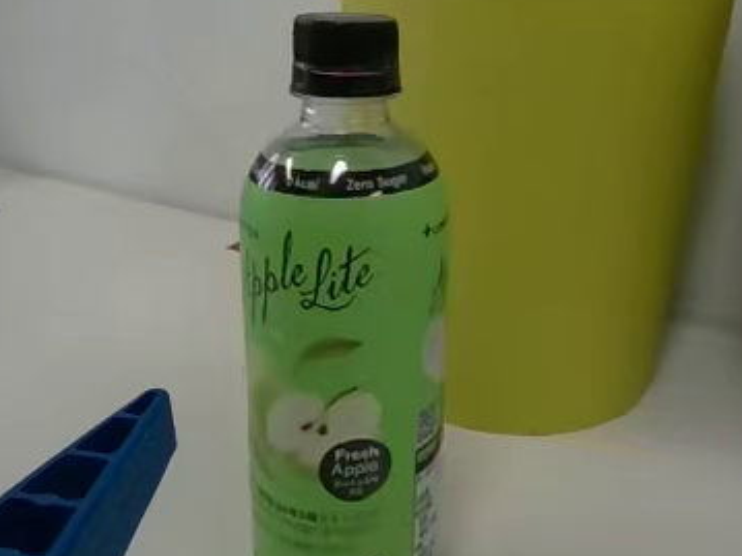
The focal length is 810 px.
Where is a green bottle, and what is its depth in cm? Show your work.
Location: (342, 238)
Edge pixels: (246, 342), (443, 342)
Size in pixels = 443 - 246 = 197 px
Physical size: about 5.8 cm
Distance from the camera = focal length * physical size / size in pixels = 810 * 5.8 / 197 = 23.8 cm
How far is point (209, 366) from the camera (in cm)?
44.1
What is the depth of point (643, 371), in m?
0.421
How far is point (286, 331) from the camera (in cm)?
22.7
